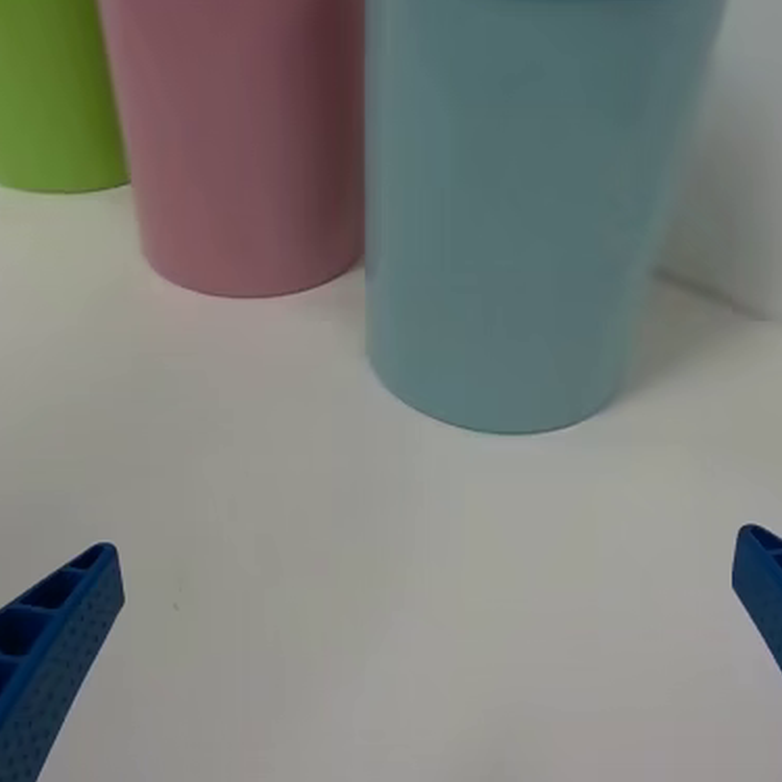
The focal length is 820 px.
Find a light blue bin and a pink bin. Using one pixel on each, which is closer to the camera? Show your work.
Light blue bin: pixel (526, 124), depth ~ 32.1 cm
Pink bin: pixel (234, 32), depth ~ 41.1 cm
Compare the depths: 32.1 < 41.1
Closer to the camera: light blue bin
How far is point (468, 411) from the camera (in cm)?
41.6
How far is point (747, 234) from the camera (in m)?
0.50
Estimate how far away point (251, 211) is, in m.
0.47
